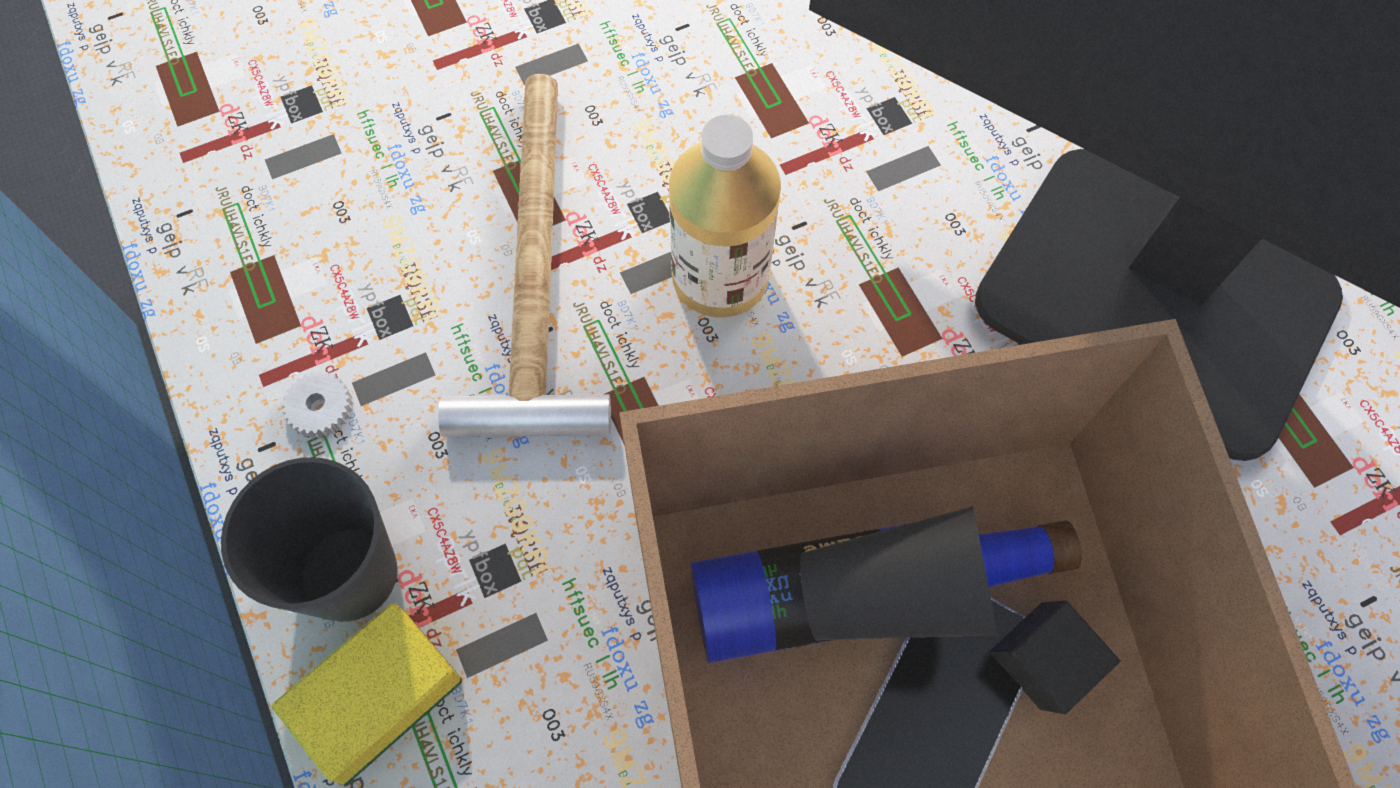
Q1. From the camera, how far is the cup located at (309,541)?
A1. 0.716 m

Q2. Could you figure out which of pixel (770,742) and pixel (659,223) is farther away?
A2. pixel (659,223)

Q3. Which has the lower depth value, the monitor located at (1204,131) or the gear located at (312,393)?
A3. the monitor

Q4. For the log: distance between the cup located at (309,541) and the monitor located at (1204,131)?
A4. 0.590 m

